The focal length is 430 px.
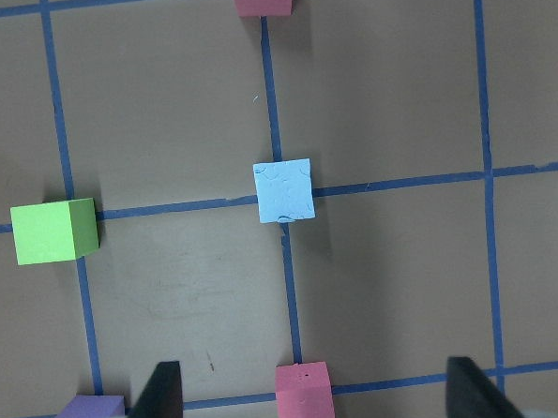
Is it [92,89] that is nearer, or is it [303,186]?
[303,186]

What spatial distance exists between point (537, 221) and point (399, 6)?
296mm

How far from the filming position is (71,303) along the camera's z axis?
512 mm

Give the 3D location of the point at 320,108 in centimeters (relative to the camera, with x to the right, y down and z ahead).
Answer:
(4.7, -11.6, 50.0)

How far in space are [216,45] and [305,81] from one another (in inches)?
4.28

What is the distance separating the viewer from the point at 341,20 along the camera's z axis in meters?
0.494

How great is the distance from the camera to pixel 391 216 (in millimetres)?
509

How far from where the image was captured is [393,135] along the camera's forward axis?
50.3 centimetres

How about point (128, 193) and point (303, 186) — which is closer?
point (303, 186)

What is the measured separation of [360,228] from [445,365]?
19.7cm

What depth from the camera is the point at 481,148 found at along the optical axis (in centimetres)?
50.4

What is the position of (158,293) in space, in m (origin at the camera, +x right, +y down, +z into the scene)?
(-0.143, 0.100, 0.513)

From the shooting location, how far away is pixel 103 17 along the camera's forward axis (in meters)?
0.491

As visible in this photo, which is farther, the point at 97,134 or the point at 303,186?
the point at 97,134

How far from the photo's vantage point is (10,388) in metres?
0.518

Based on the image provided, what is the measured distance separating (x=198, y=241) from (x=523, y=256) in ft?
1.258

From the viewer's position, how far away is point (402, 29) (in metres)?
0.495

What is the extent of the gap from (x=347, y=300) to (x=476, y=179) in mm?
206

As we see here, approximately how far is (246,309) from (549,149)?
40.0 cm

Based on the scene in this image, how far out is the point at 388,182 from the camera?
506 mm

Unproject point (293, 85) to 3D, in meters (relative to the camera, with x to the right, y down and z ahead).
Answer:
(0.016, -0.141, 0.499)
